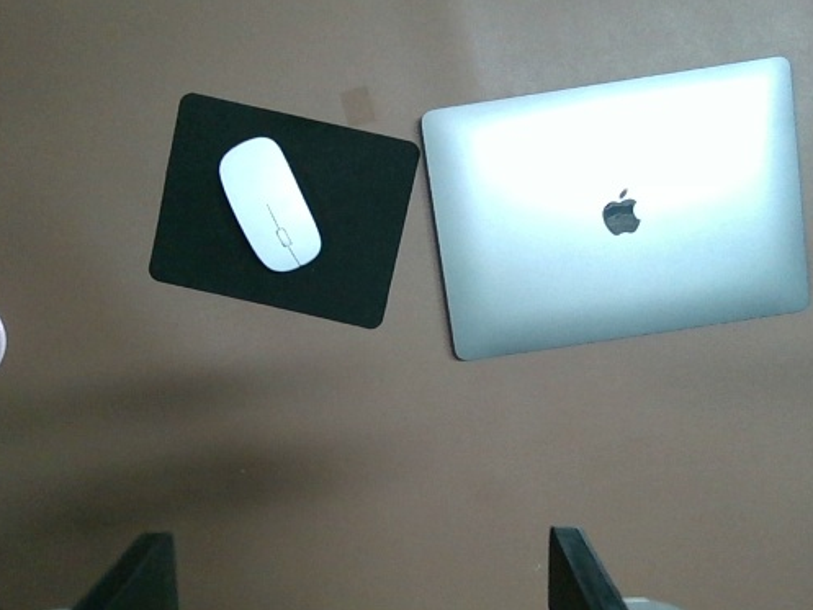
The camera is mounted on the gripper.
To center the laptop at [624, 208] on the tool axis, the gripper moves 19.1 cm to the right and 11.0 cm up.
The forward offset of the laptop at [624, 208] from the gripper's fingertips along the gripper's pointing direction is 37.3 cm.
